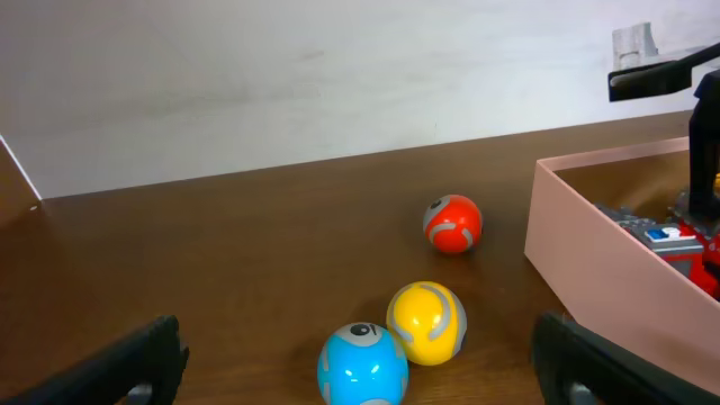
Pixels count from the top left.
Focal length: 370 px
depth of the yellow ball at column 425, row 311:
24.8 cm.
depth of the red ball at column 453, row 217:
34.8 cm.
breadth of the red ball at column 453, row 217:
5.5 cm.
